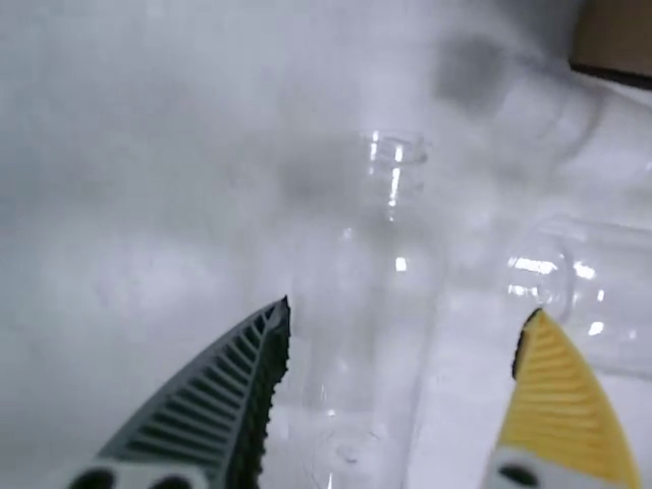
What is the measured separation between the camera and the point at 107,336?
0.157 metres

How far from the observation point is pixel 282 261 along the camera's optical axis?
14.6cm

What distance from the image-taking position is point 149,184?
13.6 cm

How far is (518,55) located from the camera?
12.3 centimetres

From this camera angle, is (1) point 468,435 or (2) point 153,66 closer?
(2) point 153,66

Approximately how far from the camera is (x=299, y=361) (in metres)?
0.163

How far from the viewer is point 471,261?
0.485ft

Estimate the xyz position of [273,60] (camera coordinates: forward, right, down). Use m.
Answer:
(0.123, -0.014, -0.049)

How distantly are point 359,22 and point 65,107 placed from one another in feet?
0.271

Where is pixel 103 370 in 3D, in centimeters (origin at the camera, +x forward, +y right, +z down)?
(16.2, -7.9, 4.4)

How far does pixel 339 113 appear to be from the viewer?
12.8cm

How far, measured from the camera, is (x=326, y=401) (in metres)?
0.170

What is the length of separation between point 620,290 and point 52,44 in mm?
185

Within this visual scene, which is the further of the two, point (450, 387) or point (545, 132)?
point (450, 387)

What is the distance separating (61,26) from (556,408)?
15.0cm

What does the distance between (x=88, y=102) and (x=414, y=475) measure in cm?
17.6

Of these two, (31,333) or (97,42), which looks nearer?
(97,42)
